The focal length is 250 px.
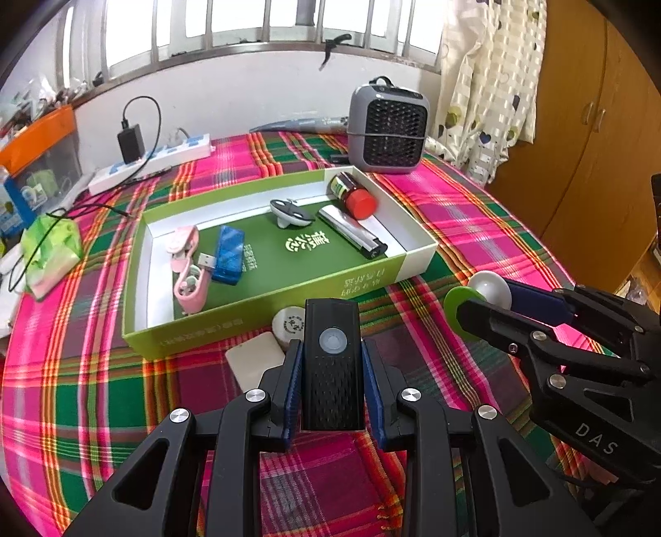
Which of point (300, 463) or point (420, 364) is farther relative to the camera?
point (420, 364)

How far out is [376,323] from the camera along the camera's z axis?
0.18m

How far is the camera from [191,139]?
368 millimetres

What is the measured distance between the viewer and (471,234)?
0.879 ft

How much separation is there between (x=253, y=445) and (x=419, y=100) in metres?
0.38

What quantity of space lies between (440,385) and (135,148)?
21.10 inches

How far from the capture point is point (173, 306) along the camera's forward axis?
6.73 inches

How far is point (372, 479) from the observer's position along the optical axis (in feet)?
0.36

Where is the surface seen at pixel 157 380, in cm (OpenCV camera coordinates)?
(-11.7, 6.7, 13.4)

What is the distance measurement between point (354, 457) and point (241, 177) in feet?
1.07

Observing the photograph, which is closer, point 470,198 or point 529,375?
point 529,375

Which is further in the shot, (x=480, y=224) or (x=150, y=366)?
(x=480, y=224)

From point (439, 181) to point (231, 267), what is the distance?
1.118ft

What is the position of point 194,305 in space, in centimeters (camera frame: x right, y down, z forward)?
(-9.7, 1.8, 16.3)

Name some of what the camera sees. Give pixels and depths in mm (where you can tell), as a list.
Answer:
- red-capped bottle (353,196): 242 mm
- wooden wardrobe (578,136)
- spool (479,293)
- lighter (351,233): 229 mm
- green packet (50,251)
- grey fan heater (386,131): 290 mm

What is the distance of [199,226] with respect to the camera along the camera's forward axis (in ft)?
0.76

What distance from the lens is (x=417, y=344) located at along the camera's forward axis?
0.562 feet

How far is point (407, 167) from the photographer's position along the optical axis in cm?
33.5
